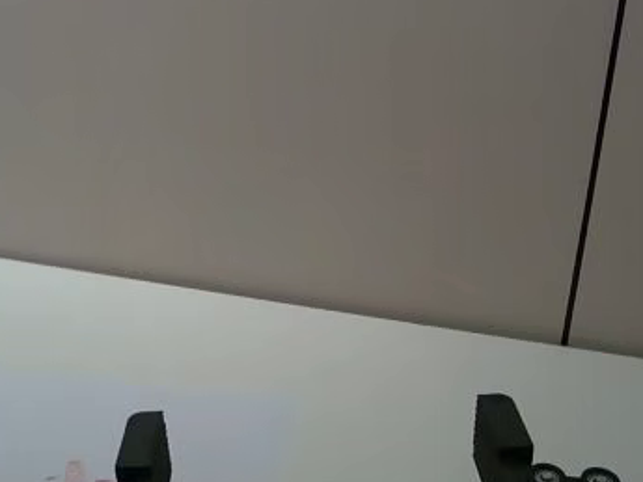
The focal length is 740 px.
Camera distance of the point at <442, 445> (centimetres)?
43.2

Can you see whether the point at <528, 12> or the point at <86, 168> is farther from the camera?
point at <86, 168>

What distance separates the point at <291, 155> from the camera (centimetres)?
53.4

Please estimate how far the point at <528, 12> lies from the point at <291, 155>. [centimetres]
18.7

